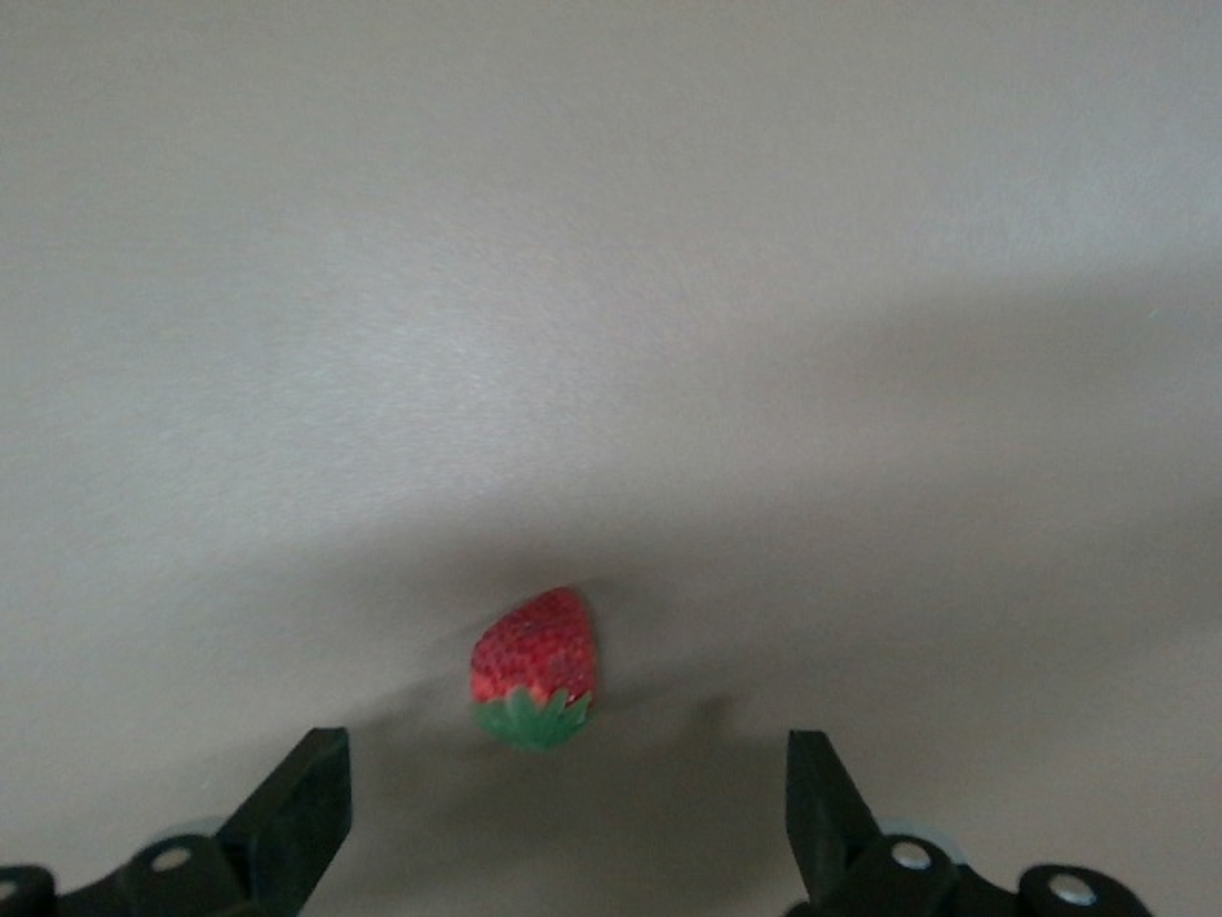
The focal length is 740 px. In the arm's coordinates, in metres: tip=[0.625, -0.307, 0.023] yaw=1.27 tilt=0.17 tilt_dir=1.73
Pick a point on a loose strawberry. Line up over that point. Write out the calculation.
Loose strawberry: at (537, 665)
Spot straight below the gripper: (568, 736)
Offset right in the picture: about -0.006 m
Offset up in the picture: about 0.017 m
Picture right, in the arm's axes = (cos(yaw), sin(yaw)) = (cos(1.27), sin(1.27)) = (0.296, 0.955)
Picture up, in the arm's axes = (-sin(yaw), cos(yaw)) = (-0.955, 0.296)
Move = offset right * picture right + offset up * picture up = -0.006 * (0.296, 0.955) + 0.017 * (-0.955, 0.296) = (-0.018, -0.001) m
New position = tip + move = (0.625, -0.307) + (-0.018, -0.001) = (0.607, -0.308) m
Length of the move = sqrt((-0.018)^2 + (-0.001)^2) = 0.018 m
Lined up before moving (within 0.02 m)? 0.018 < 0.02, so yes
